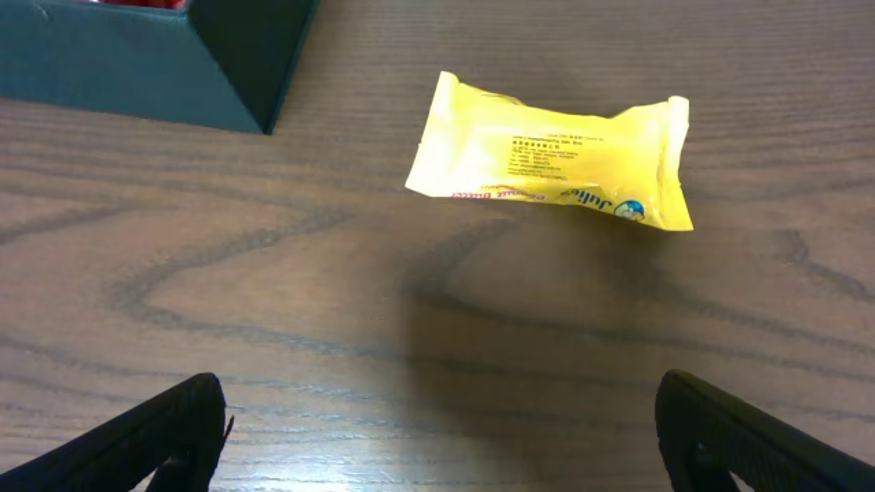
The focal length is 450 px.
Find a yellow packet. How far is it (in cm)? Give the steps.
Location: (506, 151)
Edges: (425, 128), (678, 163)
Span in the image = √((678 − 425)² + (163 − 128)²) = 255 px
Actual span ≈ 11.9 cm
Distance from the camera = focal length × actual span ÷ span in the image = 450 × 11.9 ÷ 255 = 21.0 cm
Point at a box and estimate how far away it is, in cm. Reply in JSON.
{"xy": [193, 66], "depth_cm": 18.5}
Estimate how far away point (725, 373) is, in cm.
18.9
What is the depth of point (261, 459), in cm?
18.2
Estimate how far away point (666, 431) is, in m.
0.089
